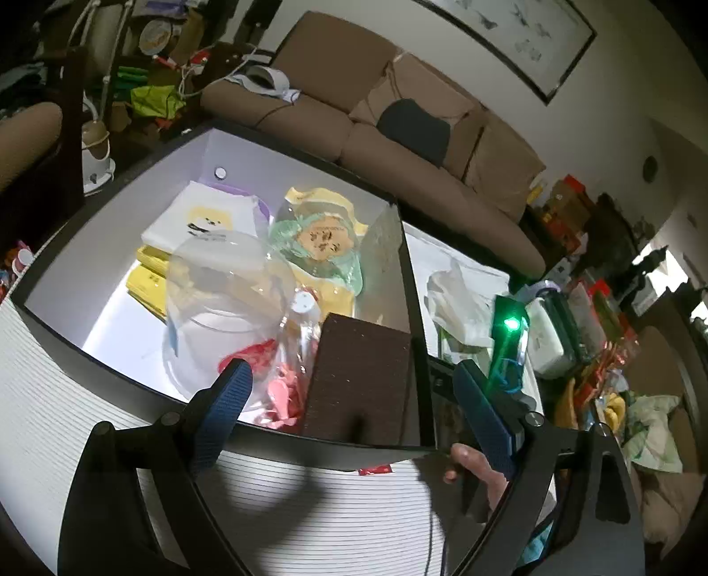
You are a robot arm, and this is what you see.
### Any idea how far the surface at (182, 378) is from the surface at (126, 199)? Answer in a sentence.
They're about 16.1 cm apart.

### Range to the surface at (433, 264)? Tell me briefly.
Depth: 53.5 cm.

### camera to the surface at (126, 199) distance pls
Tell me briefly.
Around 16.7 cm.

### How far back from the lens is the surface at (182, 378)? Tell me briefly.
Looks like 18.0 cm.

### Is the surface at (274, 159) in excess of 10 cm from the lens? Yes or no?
Yes

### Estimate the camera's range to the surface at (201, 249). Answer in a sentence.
It's 15.5 cm away.

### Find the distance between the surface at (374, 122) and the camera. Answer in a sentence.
The surface at (374, 122) sits about 116.0 cm away.

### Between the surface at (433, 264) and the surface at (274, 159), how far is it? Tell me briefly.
Close to 36.1 cm.

